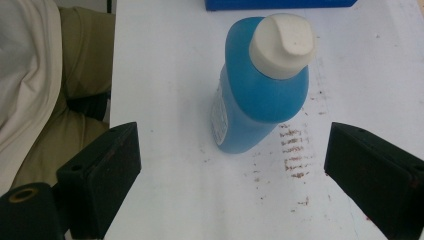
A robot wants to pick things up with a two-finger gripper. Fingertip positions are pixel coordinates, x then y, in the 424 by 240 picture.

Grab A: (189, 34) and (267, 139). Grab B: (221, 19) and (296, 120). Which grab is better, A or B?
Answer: B

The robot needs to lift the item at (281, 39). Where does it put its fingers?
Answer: [[223, 30], [304, 107]]

